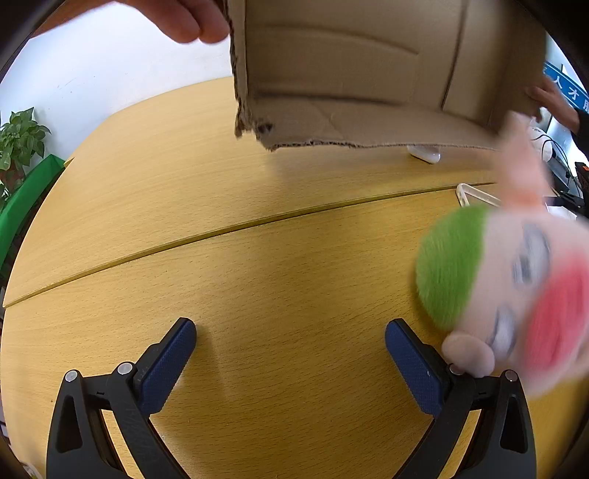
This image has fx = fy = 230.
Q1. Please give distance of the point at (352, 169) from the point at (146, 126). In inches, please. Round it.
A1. 15 in

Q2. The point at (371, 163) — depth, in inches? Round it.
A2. 8 in

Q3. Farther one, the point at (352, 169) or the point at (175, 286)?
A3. the point at (352, 169)

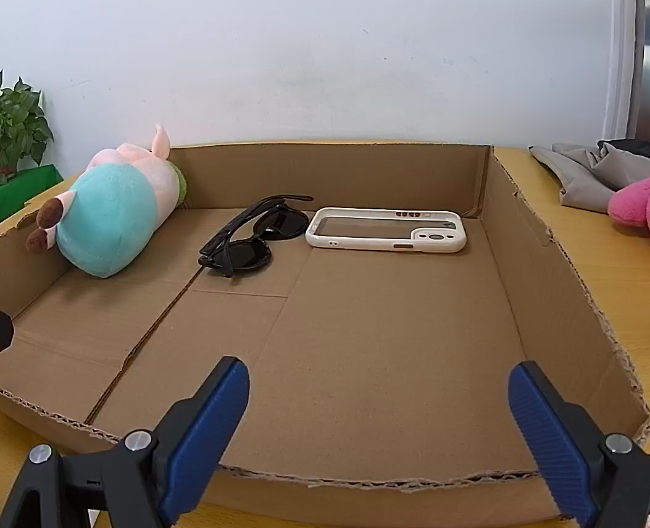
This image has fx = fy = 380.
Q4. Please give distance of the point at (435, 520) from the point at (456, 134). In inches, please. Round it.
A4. 34 in

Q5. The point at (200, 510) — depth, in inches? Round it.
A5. 6 in

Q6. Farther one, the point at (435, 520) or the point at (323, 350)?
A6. the point at (323, 350)

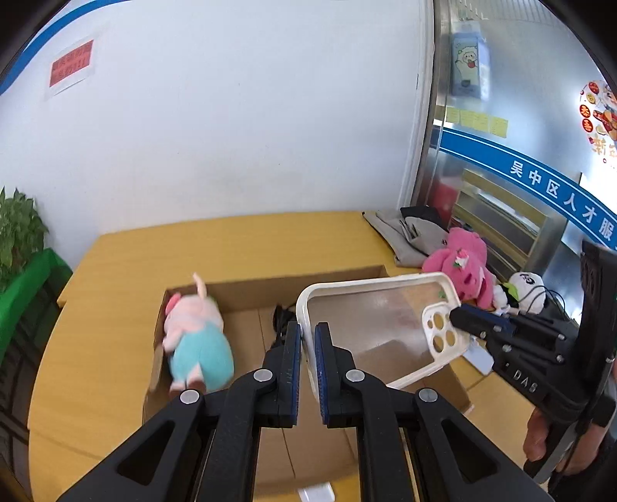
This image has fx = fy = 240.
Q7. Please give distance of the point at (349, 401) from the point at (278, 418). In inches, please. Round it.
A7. 1 in

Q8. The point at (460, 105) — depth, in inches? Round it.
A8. 26 in

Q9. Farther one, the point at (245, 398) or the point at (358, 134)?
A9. the point at (358, 134)

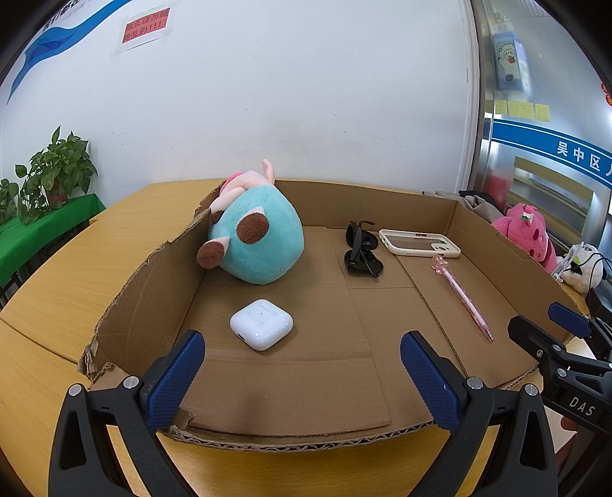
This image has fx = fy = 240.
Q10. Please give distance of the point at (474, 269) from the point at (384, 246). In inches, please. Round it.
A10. 7 in

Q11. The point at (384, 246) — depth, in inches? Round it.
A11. 14 in

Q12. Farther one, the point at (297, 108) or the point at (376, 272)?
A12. the point at (297, 108)

